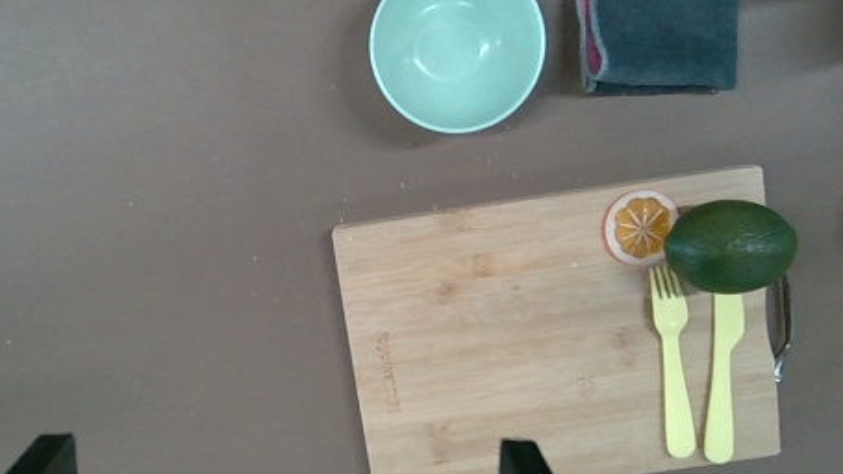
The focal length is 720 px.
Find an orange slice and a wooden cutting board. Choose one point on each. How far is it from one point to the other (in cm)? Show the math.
Orange slice: at (640, 221), depth: about 53.9 cm
Wooden cutting board: at (495, 323), depth: about 55.9 cm
Offset in the image plane: about 13.2 cm
Depth offset = 55.9 - 53.9 = 2.0 cm
Straight-line distance = sqrt(offset in the image plane^2 + depth offset^2) = sqrt(13.2^2 + 2.0^2) = 13.4 cm
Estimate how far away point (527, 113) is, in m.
0.548
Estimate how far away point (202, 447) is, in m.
0.596
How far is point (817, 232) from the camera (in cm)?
55.4
